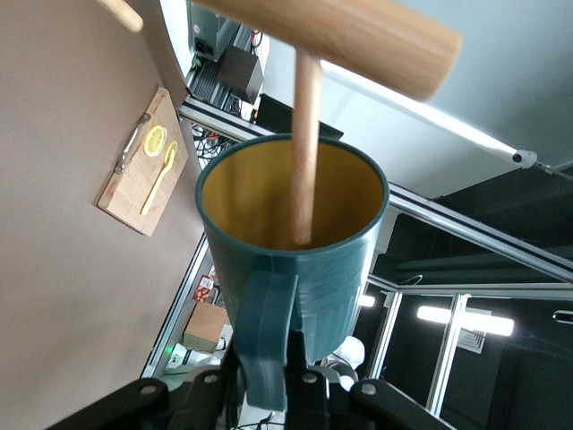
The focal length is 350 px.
1. Need to know how much deeper the surface at 178,256 is than the peg at 304,148. Report lengths in inches. Return JSON.
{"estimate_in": 51.7}
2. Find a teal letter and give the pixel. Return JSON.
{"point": null}
